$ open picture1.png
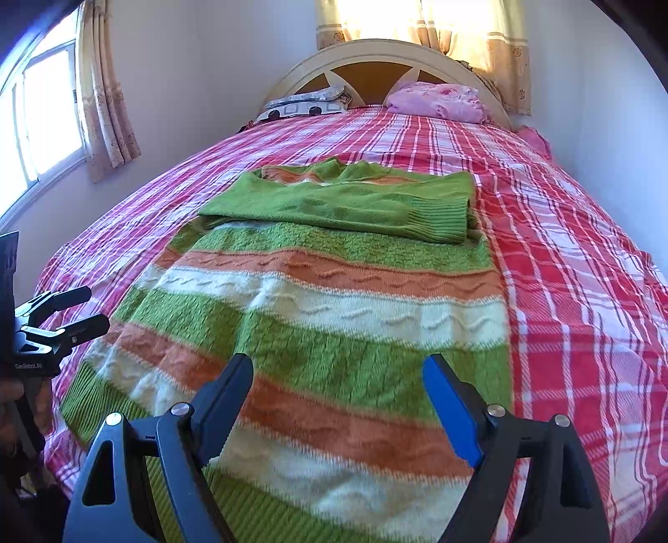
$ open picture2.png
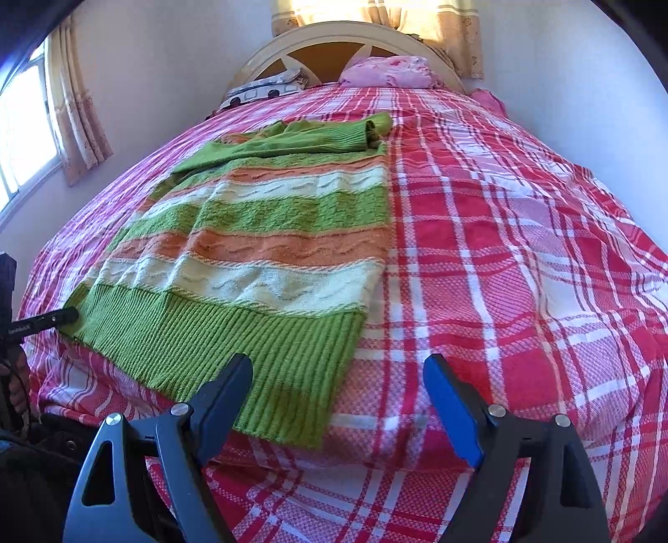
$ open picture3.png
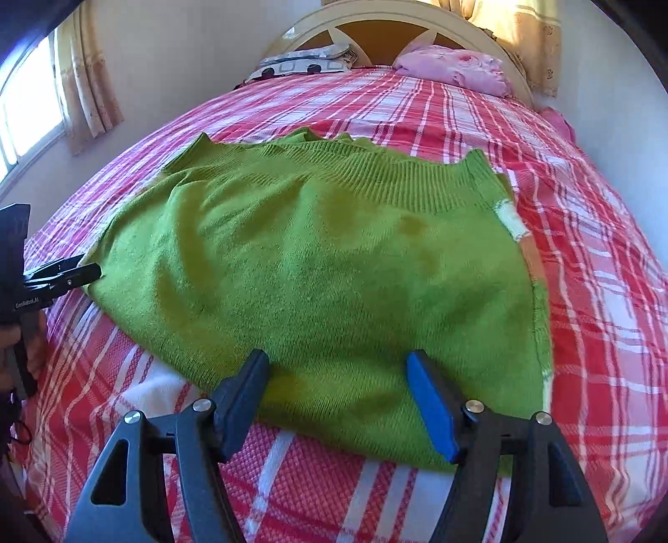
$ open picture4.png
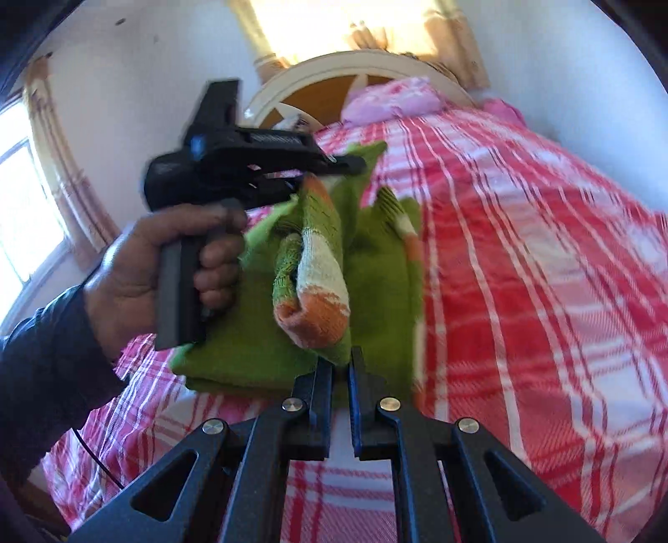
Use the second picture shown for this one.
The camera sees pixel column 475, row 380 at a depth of 107 millimetres.
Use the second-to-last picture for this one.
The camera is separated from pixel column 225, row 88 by 1457 millimetres.
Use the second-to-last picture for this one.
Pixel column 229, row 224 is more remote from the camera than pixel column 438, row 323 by 50 millimetres.
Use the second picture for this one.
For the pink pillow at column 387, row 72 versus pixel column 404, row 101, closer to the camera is pixel column 404, row 101.
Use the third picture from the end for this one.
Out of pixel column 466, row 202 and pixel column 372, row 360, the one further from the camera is pixel column 466, row 202.
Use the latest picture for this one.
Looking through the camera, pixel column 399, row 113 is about 989 millimetres away.
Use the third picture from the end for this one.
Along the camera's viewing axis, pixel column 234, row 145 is 444 millimetres out.
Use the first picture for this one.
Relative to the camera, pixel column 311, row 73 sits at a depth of 1373 millimetres.
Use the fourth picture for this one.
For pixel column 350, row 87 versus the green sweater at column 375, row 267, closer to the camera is the green sweater at column 375, row 267.
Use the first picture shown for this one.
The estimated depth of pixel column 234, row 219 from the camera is 328 millimetres.
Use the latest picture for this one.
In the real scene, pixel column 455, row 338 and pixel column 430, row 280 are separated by 69 millimetres, point to point.
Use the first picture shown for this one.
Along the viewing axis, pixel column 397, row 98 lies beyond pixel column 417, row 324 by 957 millimetres.
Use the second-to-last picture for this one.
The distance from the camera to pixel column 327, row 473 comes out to 88 millimetres.
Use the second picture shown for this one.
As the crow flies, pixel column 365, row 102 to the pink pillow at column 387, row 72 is 718 millimetres.
